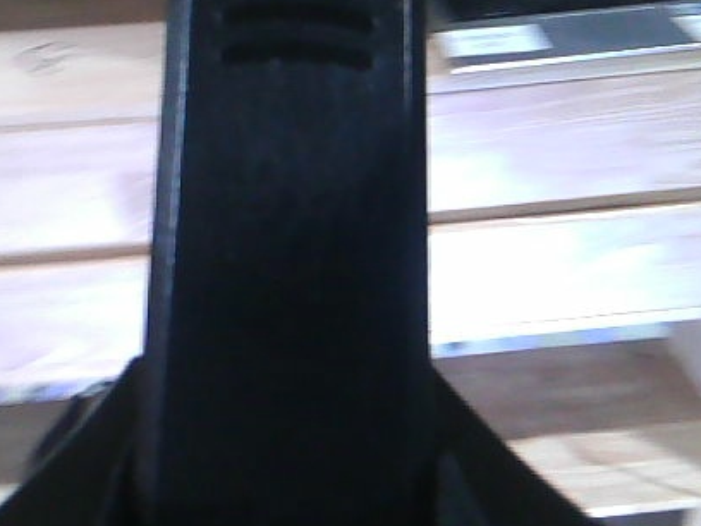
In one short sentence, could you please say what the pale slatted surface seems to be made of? It seems to be made of wood.
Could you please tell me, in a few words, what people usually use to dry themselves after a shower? A bath towel
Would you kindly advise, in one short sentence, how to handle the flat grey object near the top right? Grip it gently by its edges and lift it slowly, in case it is delicate.
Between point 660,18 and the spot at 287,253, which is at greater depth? Point 660,18, I'd say.
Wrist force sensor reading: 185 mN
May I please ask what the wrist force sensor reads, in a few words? 185 mN
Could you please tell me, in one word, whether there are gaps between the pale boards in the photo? Yes
